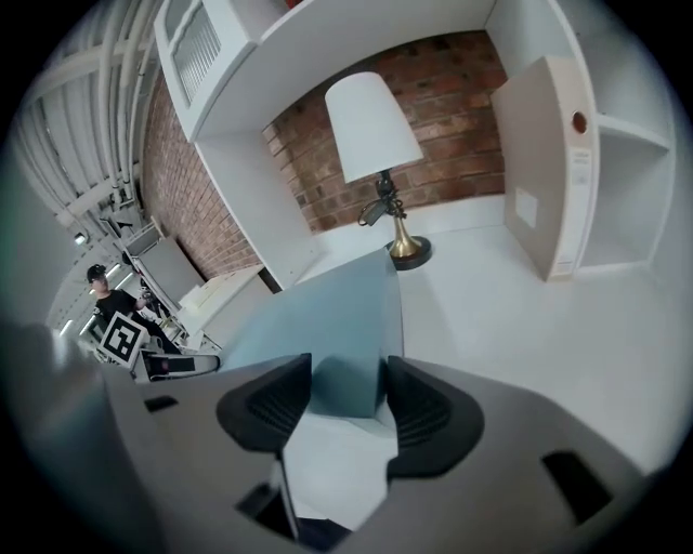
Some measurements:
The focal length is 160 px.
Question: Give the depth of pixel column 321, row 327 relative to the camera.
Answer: 13.0 cm

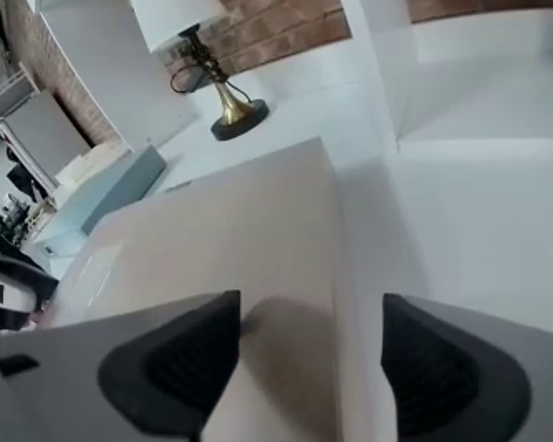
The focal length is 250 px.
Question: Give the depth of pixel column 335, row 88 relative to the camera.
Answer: 42.1 cm

